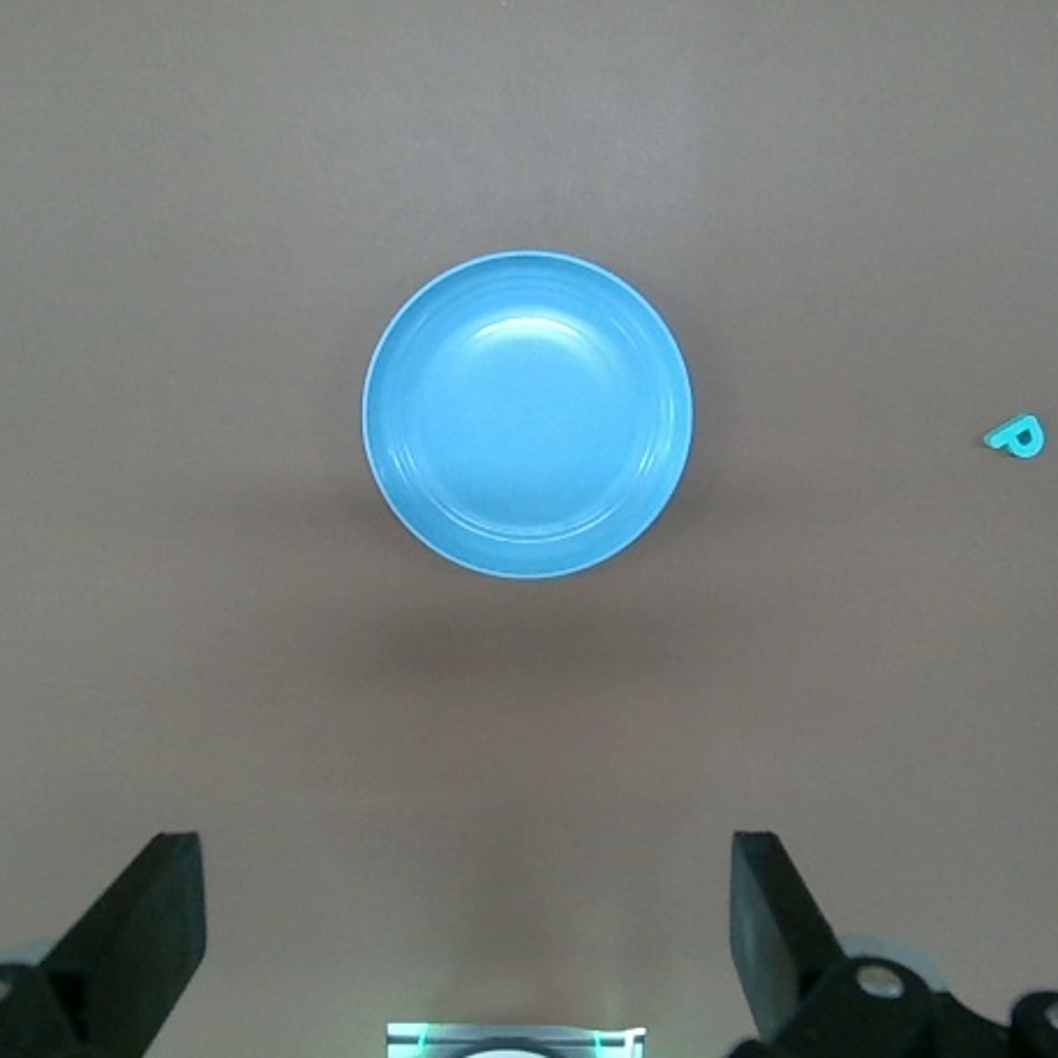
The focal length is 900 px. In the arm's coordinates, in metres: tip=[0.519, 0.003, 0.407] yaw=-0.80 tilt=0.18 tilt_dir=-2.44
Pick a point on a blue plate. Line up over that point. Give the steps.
Blue plate: pixel (527, 382)
Going straight down, the gripper lands at: (517, 437)
Offset right in the image ≈ 0.007 m
Offset up in the image ≈ 0.033 m
Image right, in the arm's axes = (cos(yaw), sin(yaw)) = (cos(-0.80), sin(-0.80)) = (0.697, -0.717)
Image up, in the arm's axes = (-sin(yaw), cos(yaw)) = (0.717, 0.697)
Move = offset right × image right + offset up × image up = 0.007 × (0.697, -0.717) + 0.033 × (0.717, 0.697) = (0.029, 0.018) m
Target = tip + move = (0.519, 0.003) + (0.029, 0.018) = (0.548, 0.021) m
Distance to move = √(0.029² + 0.018²) = 0.034 m
Lined up already (within 0.02 m)? 0.034 ≥ 0.02, so no
